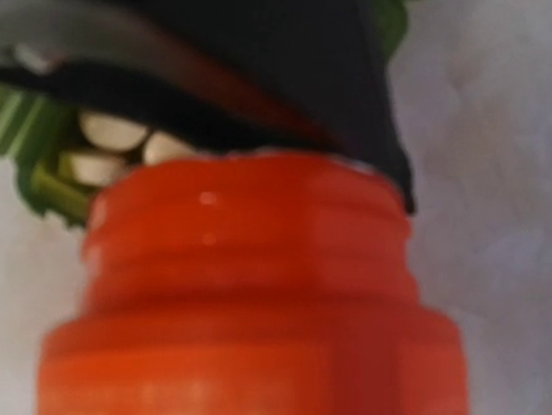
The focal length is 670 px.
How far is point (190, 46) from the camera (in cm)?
3.5
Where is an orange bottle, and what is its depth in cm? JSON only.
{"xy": [253, 402], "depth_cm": 5.5}
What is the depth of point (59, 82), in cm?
7.8
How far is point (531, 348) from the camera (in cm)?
16.0
